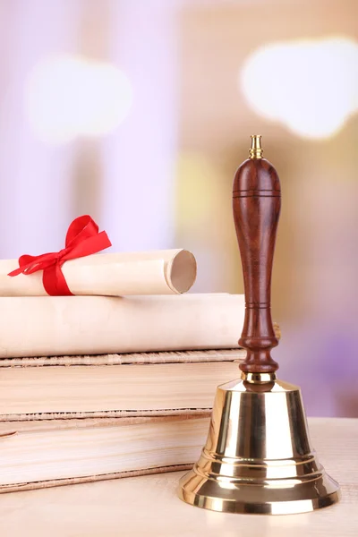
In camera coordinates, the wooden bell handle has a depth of 30.3 inches.
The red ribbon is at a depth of 34.7 inches.
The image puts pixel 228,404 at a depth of 30.6 inches.
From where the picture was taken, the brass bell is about 30.3 inches away.
